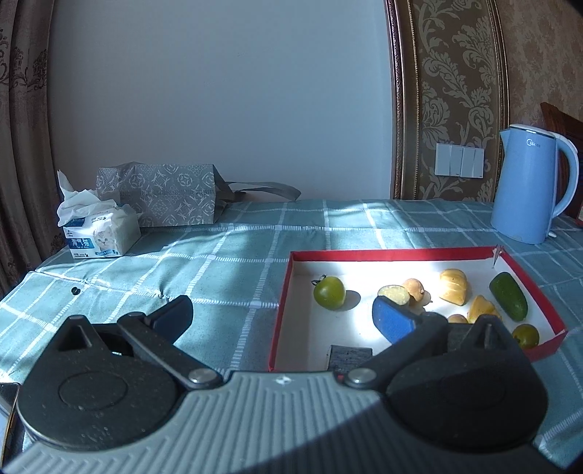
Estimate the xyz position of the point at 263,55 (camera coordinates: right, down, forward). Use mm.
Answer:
(-55, -488, 639)

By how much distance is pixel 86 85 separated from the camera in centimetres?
68.3

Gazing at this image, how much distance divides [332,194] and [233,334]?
1.885 feet

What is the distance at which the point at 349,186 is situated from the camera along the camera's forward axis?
739mm

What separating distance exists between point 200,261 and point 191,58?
633 mm

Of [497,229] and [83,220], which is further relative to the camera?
[497,229]

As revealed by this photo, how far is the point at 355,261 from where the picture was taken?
0.339 meters

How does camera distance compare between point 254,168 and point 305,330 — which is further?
point 254,168

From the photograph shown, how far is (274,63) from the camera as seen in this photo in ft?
2.116

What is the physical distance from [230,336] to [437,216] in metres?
0.489

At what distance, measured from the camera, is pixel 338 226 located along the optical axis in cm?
49.3

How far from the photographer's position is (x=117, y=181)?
483mm

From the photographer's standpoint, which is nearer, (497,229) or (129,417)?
(129,417)

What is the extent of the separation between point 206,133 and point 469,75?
2.582ft

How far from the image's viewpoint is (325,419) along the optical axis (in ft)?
0.147

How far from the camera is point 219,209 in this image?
541 millimetres

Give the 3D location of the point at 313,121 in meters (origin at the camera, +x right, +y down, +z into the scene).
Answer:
(0.082, -0.299, 0.692)
